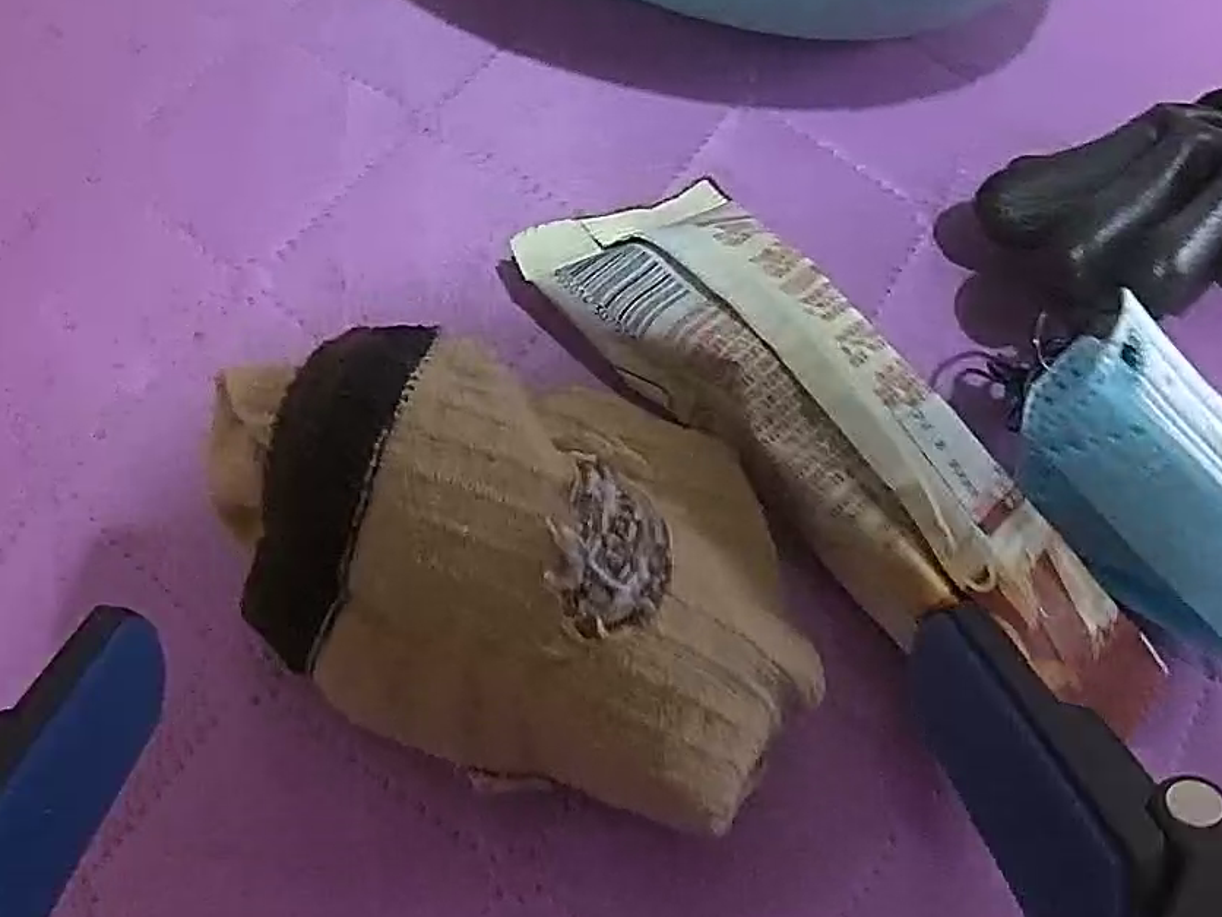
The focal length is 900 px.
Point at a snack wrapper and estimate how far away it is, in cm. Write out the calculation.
Location: (810, 398)
Endpoints: (773, 505), (903, 361)
Size in the image = √((903 - 773)² + (505 - 361)²) = 194 px
Actual size ≈ 3.5 cm
Distance = focal length · actual size / size in the image = 900 · 3.5 / 194 = 16.2 cm
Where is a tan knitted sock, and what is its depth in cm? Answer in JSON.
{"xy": [532, 574], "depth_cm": 12.1}
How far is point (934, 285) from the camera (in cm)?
20.1
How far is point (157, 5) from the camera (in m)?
0.23
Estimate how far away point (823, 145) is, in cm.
21.9
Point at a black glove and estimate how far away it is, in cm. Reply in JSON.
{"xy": [1175, 208], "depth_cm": 17.1}
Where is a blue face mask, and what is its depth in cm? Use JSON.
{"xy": [1161, 486], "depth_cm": 13.9}
